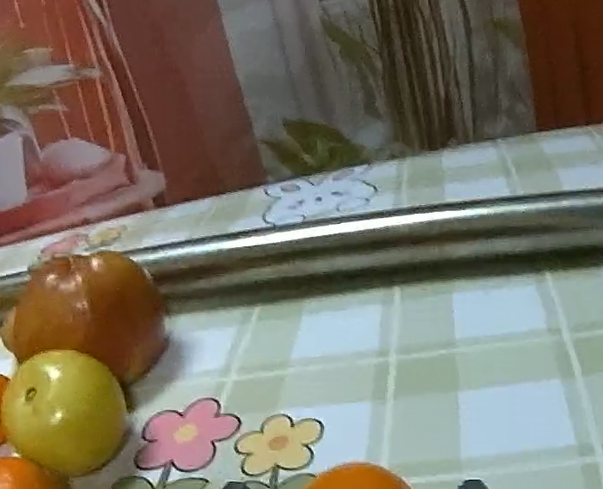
### Which is closer to the camera if you compare the spot at pixel (33, 230) and the spot at pixel (19, 321)?
The spot at pixel (19, 321)

### does the spot at pixel (448, 220) sit further than 70cm away from the lens
No

### Has the spot at pixel (564, 293) got more than 60cm of space between it and the camera?
No

### Tell me the distance between the camera and the spot at pixel (178, 59). [centimetres]
62.5cm

### how far apart the spot at pixel (422, 433) and the spot at pixel (88, 239)
[centimetres]
33.4cm

### Which is the more faraway one, the spot at pixel (88, 239) or the spot at pixel (422, 433)?
The spot at pixel (88, 239)

### Any idea how far the spot at pixel (33, 230) is from the spot at pixel (19, 321) in centimetres?
50.6cm

### For the log: distance between the spot at pixel (178, 59) and the spot at pixel (448, 220) in centimetres?
43.8cm

